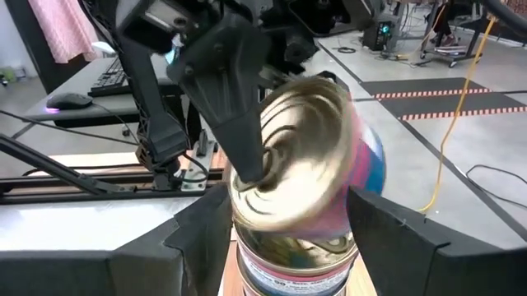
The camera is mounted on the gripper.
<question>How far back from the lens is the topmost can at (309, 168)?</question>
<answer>12.7 cm</answer>
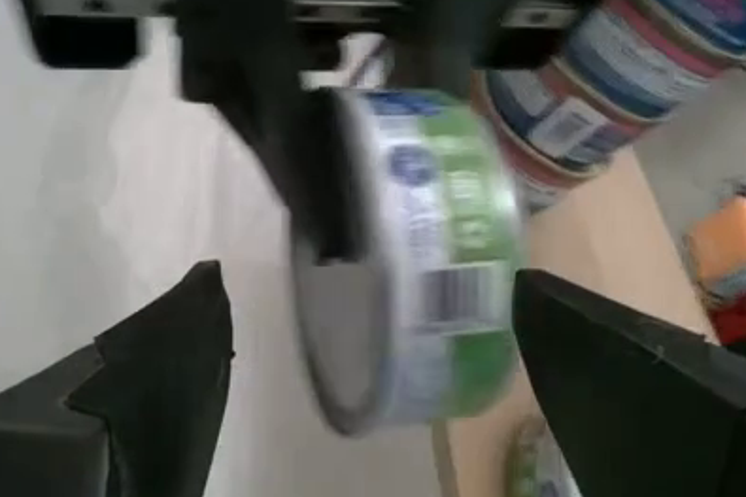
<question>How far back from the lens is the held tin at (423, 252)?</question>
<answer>11.8 cm</answer>
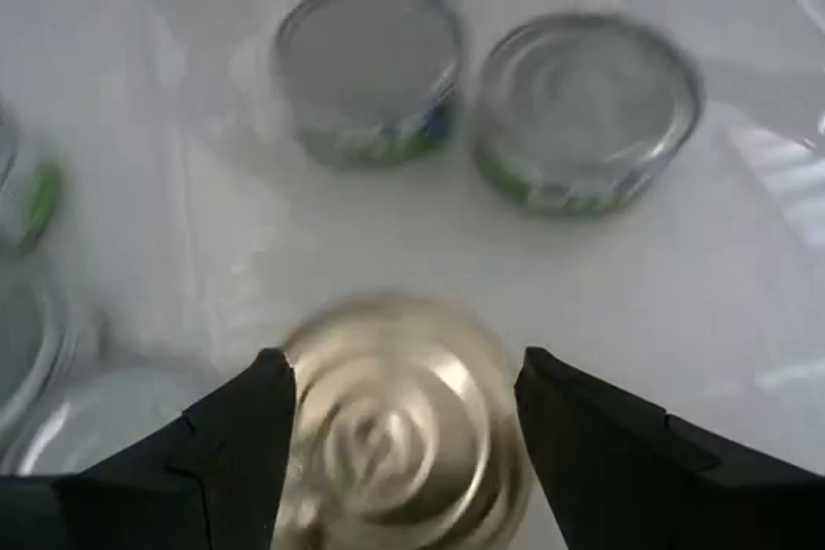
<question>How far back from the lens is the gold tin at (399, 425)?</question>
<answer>14.9 cm</answer>
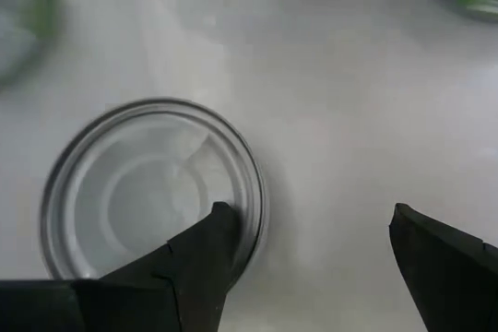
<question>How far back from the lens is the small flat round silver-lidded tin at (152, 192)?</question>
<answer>12.7 cm</answer>
